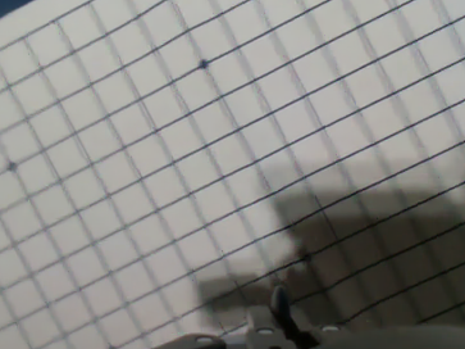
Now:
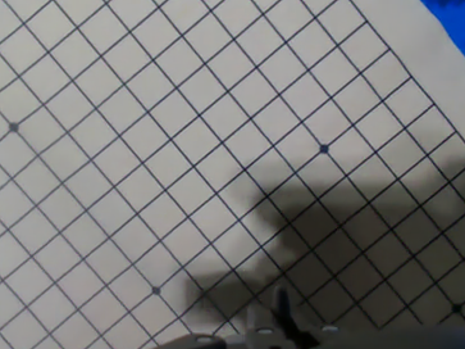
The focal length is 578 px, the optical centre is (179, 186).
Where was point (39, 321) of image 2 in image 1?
[180, 257]
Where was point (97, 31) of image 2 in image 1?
out of view
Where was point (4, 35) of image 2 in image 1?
out of view
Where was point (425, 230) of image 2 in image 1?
out of view
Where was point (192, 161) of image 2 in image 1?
[371, 137]
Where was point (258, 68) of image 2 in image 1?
[464, 59]
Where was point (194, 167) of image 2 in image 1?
[371, 144]
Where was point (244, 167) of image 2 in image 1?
[422, 156]
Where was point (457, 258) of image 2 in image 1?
out of view
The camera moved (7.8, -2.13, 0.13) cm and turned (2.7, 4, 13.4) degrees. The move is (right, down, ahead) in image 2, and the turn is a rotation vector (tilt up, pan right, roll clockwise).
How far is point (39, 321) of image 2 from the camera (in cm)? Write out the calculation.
Same point in image 1: (180, 257)
Lens distortion: small
Corrected for the turn = (180, 257) rotated by (-2.7, -4, -13.4) degrees = (160, 287)
Disparity in x = 160 - 39 = 121 px
Pixels from centre = 160 - 179 = -19 px
Depth = (focal length × move right - pixels from centre × move ahead) / disparity = (578 × 7.8 - (-19) × 0.13) / 121 = (4508.4 - (-2.47)) / 121 = 4510.87 / 121 = 37.3 cm
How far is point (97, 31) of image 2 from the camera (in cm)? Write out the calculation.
Same point in image 1: out of view, so can't triangulate
Depth ≈ 36.5 cm
